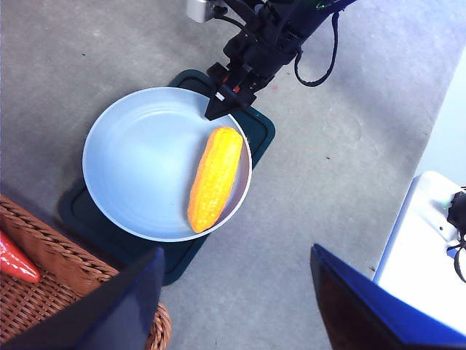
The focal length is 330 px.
For the log: distance between the corn at (215, 178) and the plate at (139, 164)? Answer: ~106 millimeters
Nearer to camera: the corn, or the white box? Answer: the corn
How long is it, the corn? Answer: ~139 millimeters
open gripper how much for the corn? Answer: ~47 millimeters
